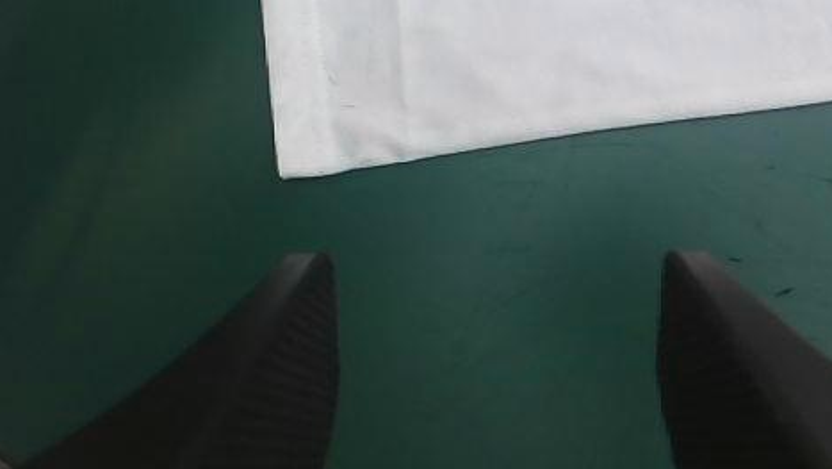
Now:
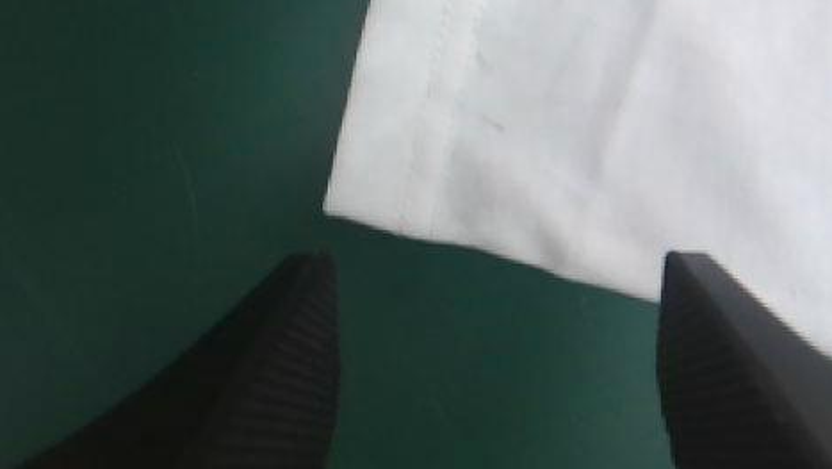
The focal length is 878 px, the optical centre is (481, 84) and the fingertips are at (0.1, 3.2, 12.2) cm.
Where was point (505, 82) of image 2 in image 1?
[346, 85]
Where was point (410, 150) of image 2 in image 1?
[313, 134]
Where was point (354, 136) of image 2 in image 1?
[282, 138]
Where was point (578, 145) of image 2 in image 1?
[390, 97]
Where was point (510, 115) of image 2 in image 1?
[354, 98]
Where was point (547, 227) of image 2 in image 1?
[391, 140]
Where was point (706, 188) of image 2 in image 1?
[455, 88]
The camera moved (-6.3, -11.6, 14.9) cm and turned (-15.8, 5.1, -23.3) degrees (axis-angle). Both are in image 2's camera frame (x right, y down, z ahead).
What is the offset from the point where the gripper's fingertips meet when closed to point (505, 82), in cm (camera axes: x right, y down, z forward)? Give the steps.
Same point in image 1: (346, 85)
Lens distortion: small
With the camera's turn undone = (346, 85) rotated by (15.8, -5.1, 23.3) degrees = (320, -234)
Disparity in y = -234 - 82 = -316 px
Pixels from centre = -234 - 84 = -318 px
Depth = (focal length * move down - pixels from centre * move ahead) / disparity = (878 * (-11.6) - (-318) * 14.9) / (-316) = (-10184.8 - (-4738.2)) / (-316) = -5446.6 / (-316) = 17.2 cm
Right of the camera = (x - centre x) * depth / focal length = (505 - 481) * 17.2 / 878 = 0.5 cm
Down from the camera = (y - centre y) * depth / focal length = (82 - 84) * 17.2 / 878 = 0.0 cm
From the fingertips = (right, down, depth) - fingertips = (0.5, 0.0, 17.2) - (0.1, 3.2, 12.2) = (0.4, -3.2, 5.0) cm
Would closing now pinch that exact spot? no
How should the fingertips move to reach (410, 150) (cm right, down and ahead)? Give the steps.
Same point in image 1: (313, 134)
Lens distortion: small
With the camera's turn undone = (313, 134) rotated by (15.8, -5.1, 23.3) degrees = (269, -198)
Disparity in y = -198 - 150 = -348 px
Pixels from centre = -198 - 84 = -282 px
Depth = (focal length * move down - pixels from centre * move ahead) / disparity = (878 * (-11.6) - (-282) * 14.9) / (-348) = (-10184.8 - (-4201.8)) / (-348) = -5983 / (-348) = 17.2 cm
Right of the camera = (x - centre x) * depth / focal length = (410 - 481) * 17.2 / 878 = -1.4 cm
Down from the camera = (y - centre y) * depth / focal length = (150 - 84) * 17.2 / 878 = 1.3 cm
From the fingertips = (right, down, depth) - fingertips = (-1.4, 1.3, 17.2) - (0.1, 3.2, 12.2) = (-1.5, -1.9, 5.0) cm
Would closing now pinch that exact spot? no
